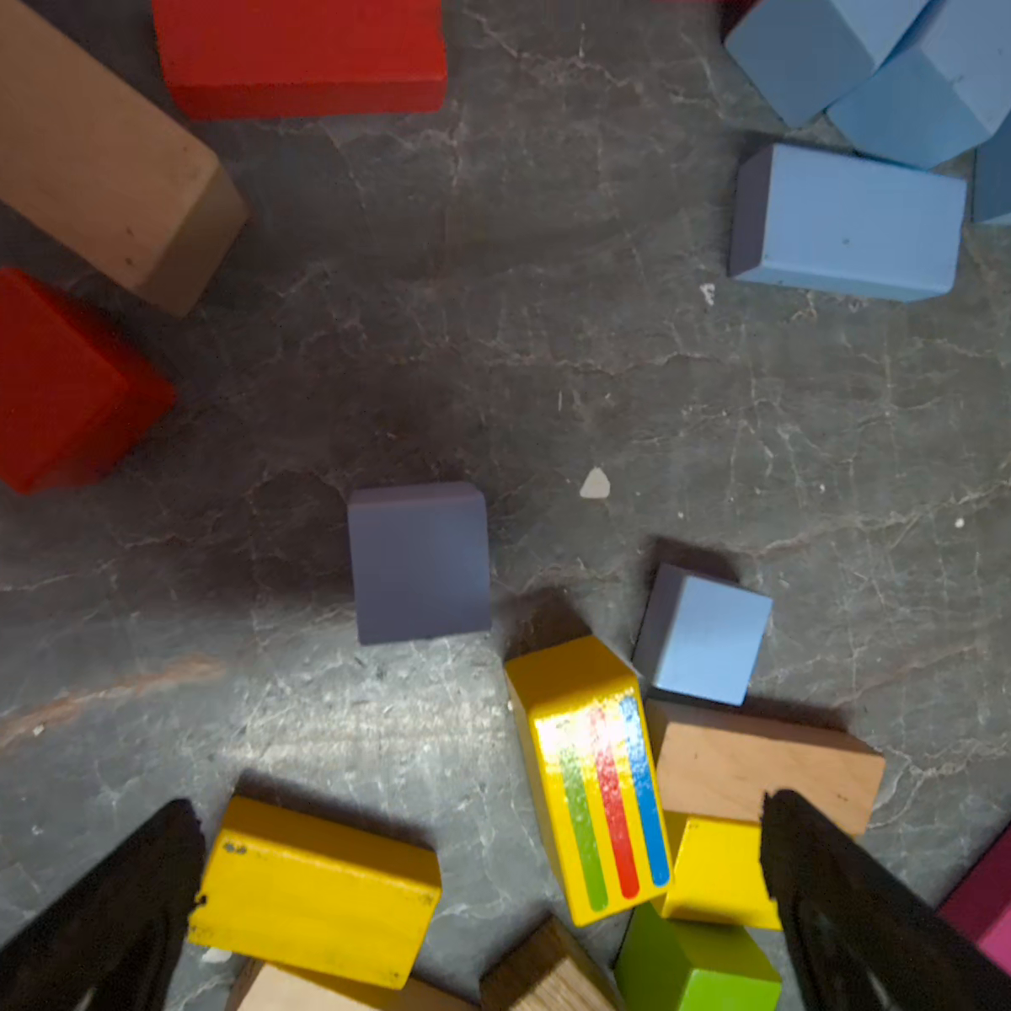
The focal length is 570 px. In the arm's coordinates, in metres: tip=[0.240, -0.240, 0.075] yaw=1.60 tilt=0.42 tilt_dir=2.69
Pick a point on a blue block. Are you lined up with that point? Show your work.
Blue block: at (851, 226)
Where the gripper would land: (436, 671)
Error right in the image ≈ 0.108 m
Error up in the image ≈ 0.112 m
Image right, in the arm's axes = (cos(yaw), sin(yaw)) = (cos(1.60), sin(1.60)) = (-0.029, 1.000)
Image up, in the arm's axes = (-sin(yaw), cos(yaw)) = (-1.000, -0.029)
Move = error right × image right + error up × image up = 0.108 × (-0.029, 1.000) + 0.112 × (-1.000, -0.029) = (-0.115, 0.105) m
New position = tip + move = (0.240, -0.240) + (-0.115, 0.105) = (0.125, -0.135) m
Length of the move = √((-0.115)² + 0.105²) = 0.156 m
Lined up (within 0.02 m)? 0.156 ≥ 0.02, so no
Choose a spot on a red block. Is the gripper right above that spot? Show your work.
Red block: at (255, 57)
Where the gripper would land: (436, 671)
Error right in the image ≈ -0.039 m
Error up in the image ≈ 0.135 m
Image right, in the arm's axes = (cos(yaw), sin(yaw)) = (cos(1.60), sin(1.60)) = (-0.029, 1.000)
Image up, in the arm's axes = (-sin(yaw), cos(yaw)) = (-1.000, -0.029)
Move = error right × image right + error up × image up = -0.039 × (-0.029, 1.000) + 0.135 × (-1.000, -0.029) = (-0.134, -0.043) m
New position = tip + move = (0.240, -0.240) + (-0.134, -0.043) = (0.106, -0.283) m
Length of the move = √((-0.134)² + (-0.043)²) = 0.141 m
Lined up (within 0.02 m)? 0.141 ≥ 0.02, so no
